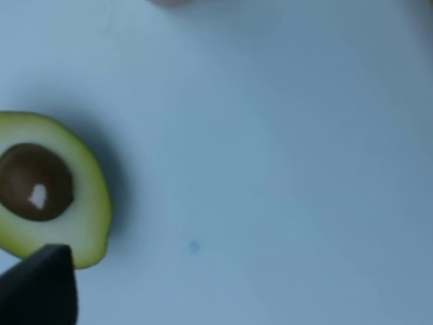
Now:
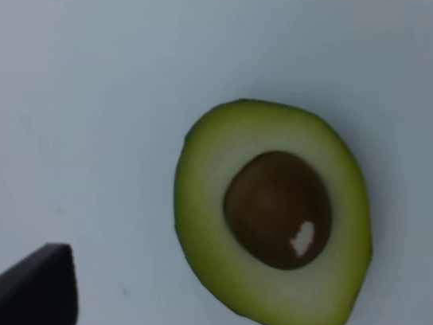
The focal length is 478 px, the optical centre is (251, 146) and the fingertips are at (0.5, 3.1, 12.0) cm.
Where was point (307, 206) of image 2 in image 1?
[45, 177]
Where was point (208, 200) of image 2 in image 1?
out of view
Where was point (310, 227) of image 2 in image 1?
[42, 188]
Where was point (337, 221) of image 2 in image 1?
[79, 184]
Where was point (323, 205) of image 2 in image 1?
[64, 175]
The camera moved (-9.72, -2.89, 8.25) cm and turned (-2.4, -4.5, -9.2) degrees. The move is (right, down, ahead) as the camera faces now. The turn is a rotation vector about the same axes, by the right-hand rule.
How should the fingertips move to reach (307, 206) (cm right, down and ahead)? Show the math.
Same point in image 1: (45, 177)
Lens distortion: small
Without the rotation = (45, 177) rotated by (2.4, 4.5, 9.2) degrees = (87, 127)
Parallax in x = 87 - 307 = -220 px
Pixels from centre = 87 - 251 = -164 px
Depth = (focal length * move right - pixels from centre * move ahead) / parallax = (478 * (-9.72) - (-164) * 8.25) / (-220) = (-4646.16 - (-1353)) / (-220) = -3293.16 / (-220) = 15.0 cm
Right of the camera = (x - centre x) * depth / focal length = (307 - 251) * 15.0 / 478 = 1.8 cm
Down from the camera = (y - centre y) * depth / focal length = (206 - 146) * 15.0 / 478 = 1.9 cm
Offset = (right, down, depth) - fingertips = (1.8, 1.9, 15.0) - (0.5, 3.1, 12.0) = (1.3, -1.2, 3.0) cm
If I closed now, would that point be between the fingertips? no
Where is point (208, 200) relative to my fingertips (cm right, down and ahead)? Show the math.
Same point in image 1: out of view, so can't triangulate
Depth by eye ~ 16.4 cm
Right of the camera = (x - centre x) * depth / focal length = (208 - 251) * 16.4 / 478 = -1.5 cm
Down from the camera = (y - centre y) * depth / focal length = (200 - 146) * 16.4 / 478 = 1.9 cm
Offset = (right, down, depth) - fingertips = (-1.5, 1.9, 16.4) - (0.5, 3.1, 12.0) = (-2.0, -1.2, 4.4) cm
If I closed now, would that point be between the fingertips? no
